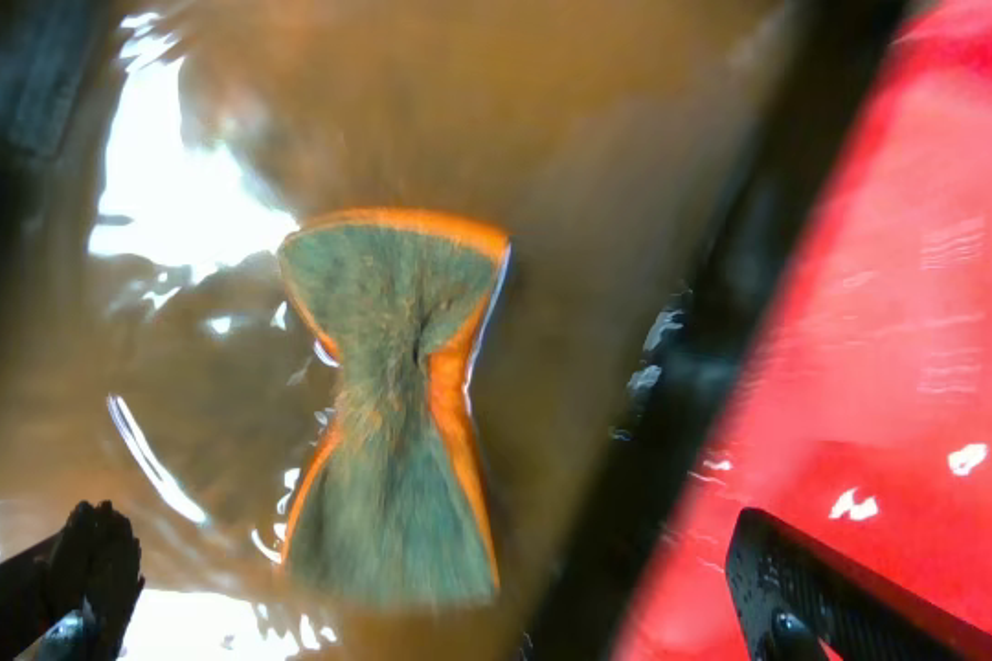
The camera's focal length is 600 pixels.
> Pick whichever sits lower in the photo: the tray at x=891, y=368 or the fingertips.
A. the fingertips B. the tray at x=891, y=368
A
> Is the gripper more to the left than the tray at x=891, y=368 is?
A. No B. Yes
B
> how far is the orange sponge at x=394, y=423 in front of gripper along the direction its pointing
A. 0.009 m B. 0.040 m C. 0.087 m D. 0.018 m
B
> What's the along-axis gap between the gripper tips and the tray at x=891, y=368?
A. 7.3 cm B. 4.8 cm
A
